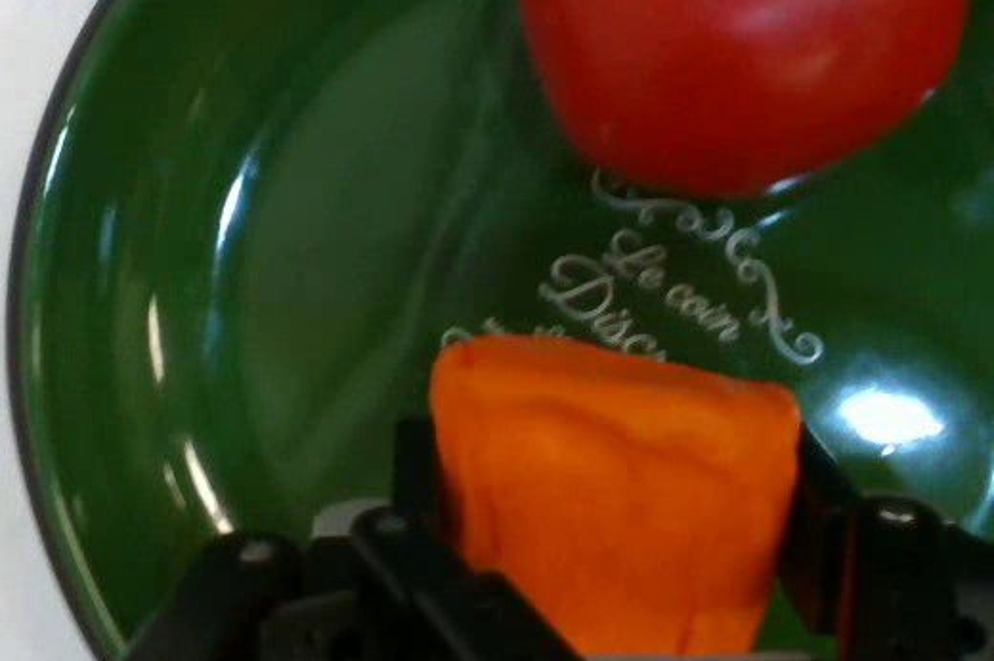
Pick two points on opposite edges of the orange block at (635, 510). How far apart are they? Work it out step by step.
Actual size ≈ 4.5 cm
Endpoints: (442, 467), (779, 543)
Apparent size = √((779 − 442)² + (543 − 467)²) = 345 px
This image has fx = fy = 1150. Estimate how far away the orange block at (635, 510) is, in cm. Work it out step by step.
Distance from the camera = focal length × actual size / apparent size = 1150 × 4.5 / 345 = 15.0 cm
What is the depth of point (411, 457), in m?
0.164
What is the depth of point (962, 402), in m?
0.213
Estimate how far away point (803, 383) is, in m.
0.220
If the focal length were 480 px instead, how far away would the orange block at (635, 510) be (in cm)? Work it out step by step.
Distance from the camera = focal length × actual size / apparent size = 480 × 4.5 / 345 = 6.3 cm
